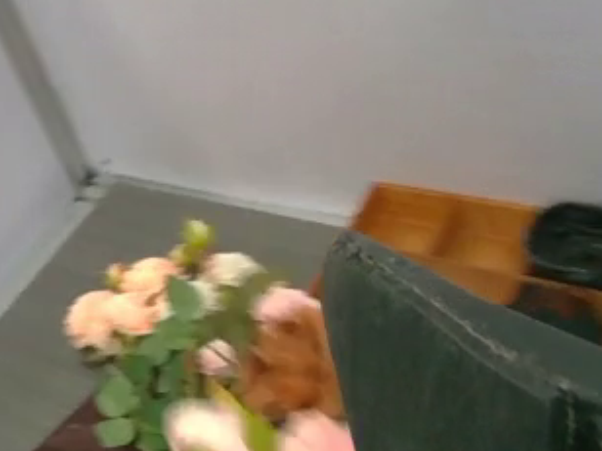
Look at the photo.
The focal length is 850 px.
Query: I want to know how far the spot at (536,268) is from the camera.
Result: Approx. 80.8cm.
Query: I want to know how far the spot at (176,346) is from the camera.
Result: Approx. 82.7cm.
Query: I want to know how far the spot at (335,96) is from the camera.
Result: Approx. 87.8cm.
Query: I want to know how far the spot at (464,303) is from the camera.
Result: Approx. 11.3cm.
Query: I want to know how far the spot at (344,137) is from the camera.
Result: Approx. 91.1cm.
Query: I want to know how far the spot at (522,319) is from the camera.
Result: Approx. 11.2cm.
